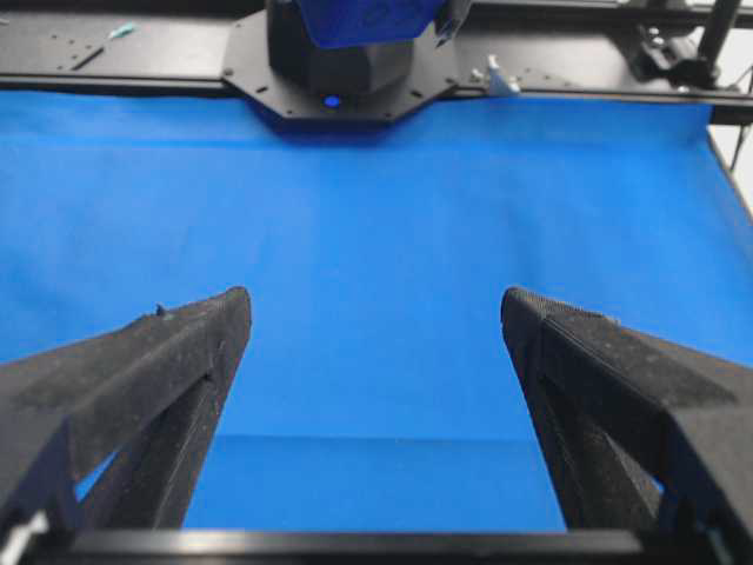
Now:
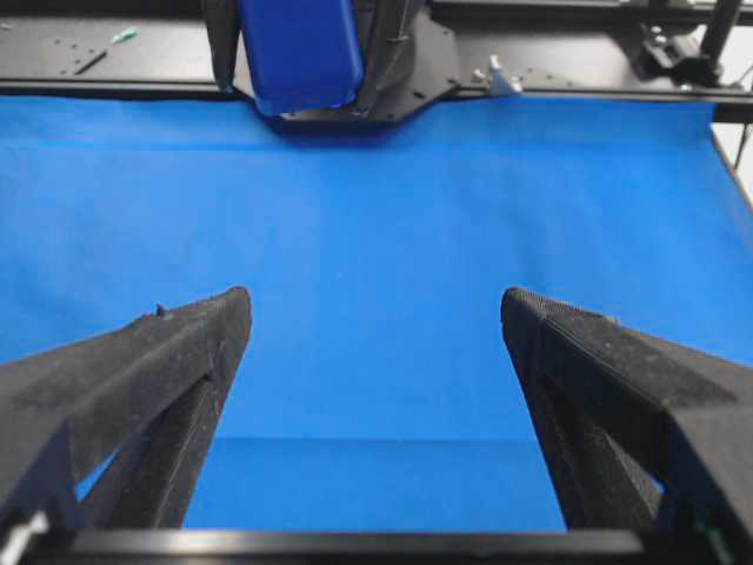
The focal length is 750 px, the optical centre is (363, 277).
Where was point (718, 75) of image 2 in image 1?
[715, 78]
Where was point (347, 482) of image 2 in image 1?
[345, 481]
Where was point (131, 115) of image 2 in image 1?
[128, 112]
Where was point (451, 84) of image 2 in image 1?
[449, 83]
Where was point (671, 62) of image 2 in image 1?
[668, 64]
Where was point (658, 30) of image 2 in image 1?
[656, 31]
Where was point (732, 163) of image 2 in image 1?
[728, 164]
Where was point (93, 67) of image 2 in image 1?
[90, 63]
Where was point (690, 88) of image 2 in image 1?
[687, 90]
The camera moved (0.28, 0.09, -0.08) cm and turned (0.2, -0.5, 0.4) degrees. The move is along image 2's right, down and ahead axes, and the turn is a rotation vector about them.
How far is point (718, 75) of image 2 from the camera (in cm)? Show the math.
Same point in image 1: (715, 78)
Lens distortion: small
Without the rotation = (715, 78) rotated by (-0.2, 0.5, -0.4) degrees = (721, 78)
Shift in x = 721 - 718 = 3 px, too small to triangulate
Depth ≈ 69.0 cm
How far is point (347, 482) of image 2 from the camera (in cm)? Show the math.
Same point in image 1: (345, 481)
Lens distortion: small
Without the rotation = (345, 481) rotated by (-0.2, 0.5, -0.4) degrees = (353, 484)
Shift in x = 353 - 347 = 6 px, too small to triangulate
Depth ≈ 40.5 cm
